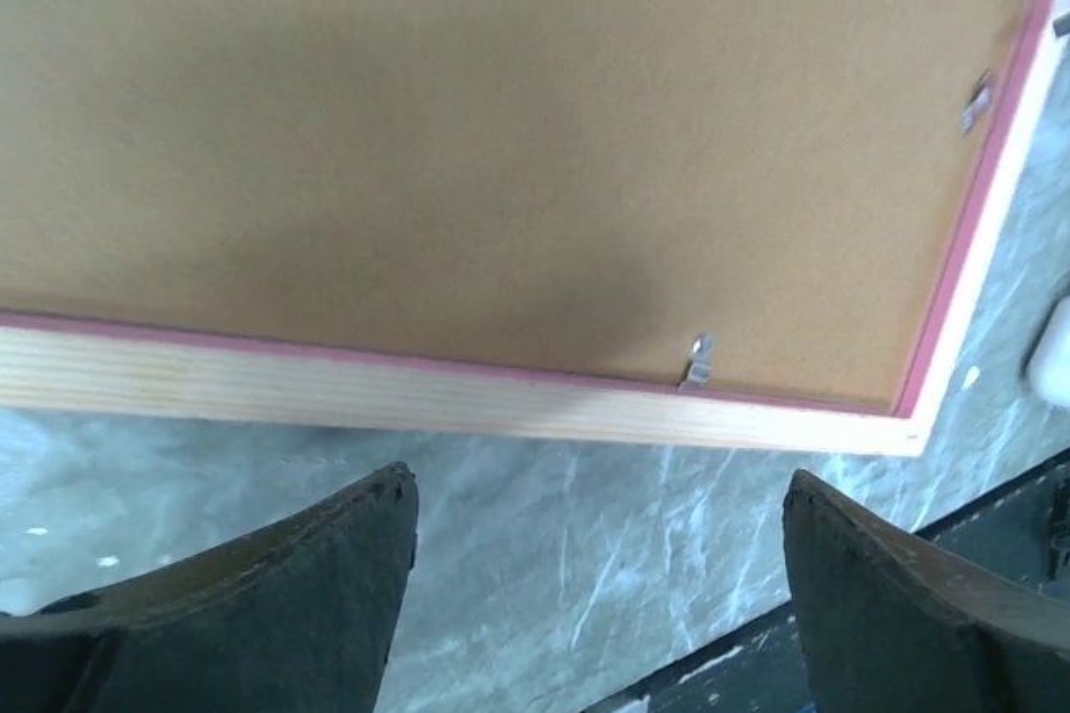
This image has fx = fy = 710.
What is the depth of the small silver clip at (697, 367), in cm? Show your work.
Actual size: about 1.8 cm
Endpoints: (691, 388), (709, 334)
Size in the image = sqrt((709 - 691)^2 + (388 - 334)^2) = 57 px
Depth = focal length * actual size / size in the image = 710 * 1.8 / 57 = 22.4 cm
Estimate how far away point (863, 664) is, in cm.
9.7
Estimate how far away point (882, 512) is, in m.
0.319
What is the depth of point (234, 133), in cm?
14.6
